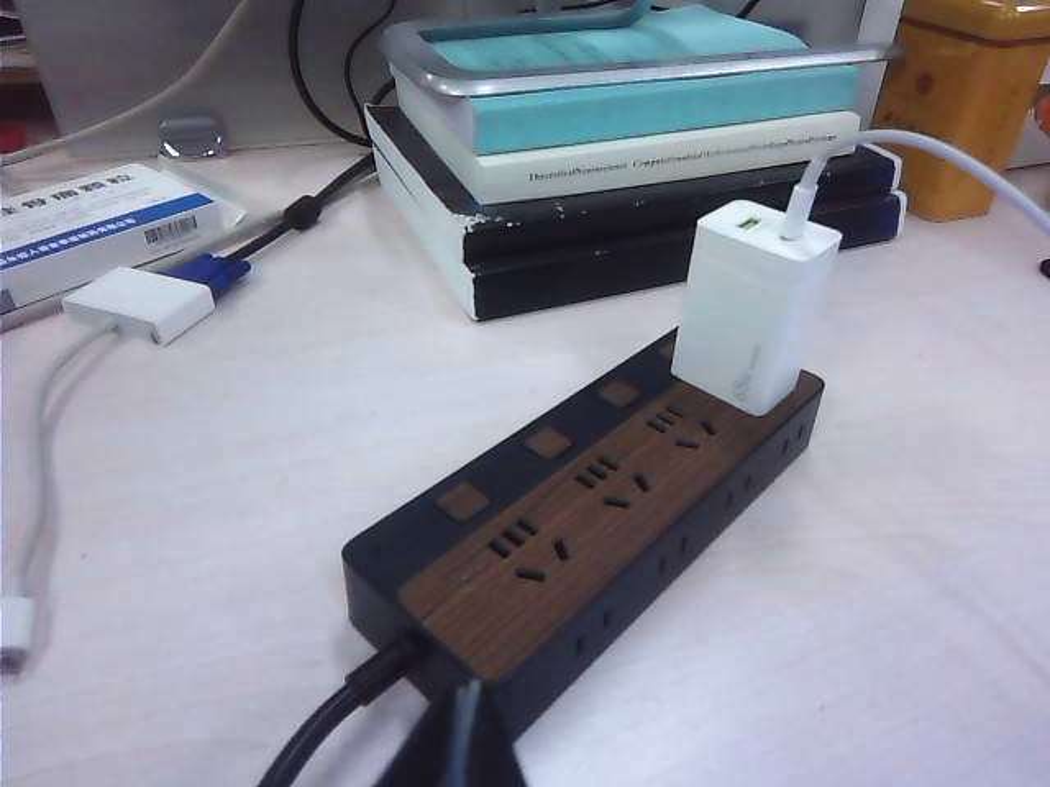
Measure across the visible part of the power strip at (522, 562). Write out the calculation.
Physical size ~ 7.5 cm
Edges: (441, 482), (606, 646)
Size in the image = sqrt((606 - 441)**2 + (646 - 482)**2) = 233 px
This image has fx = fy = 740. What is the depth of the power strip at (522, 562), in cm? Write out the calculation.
Depth = focal length * physical size / size in the image = 740 * 7.5 / 233 = 23.8 cm
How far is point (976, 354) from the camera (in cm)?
38.1
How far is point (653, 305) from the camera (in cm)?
41.1
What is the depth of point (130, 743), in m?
0.210
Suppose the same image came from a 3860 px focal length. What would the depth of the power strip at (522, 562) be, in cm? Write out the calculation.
Depth = focal length * physical size / size in the image = 3860 * 7.5 / 233 = 124.2 cm
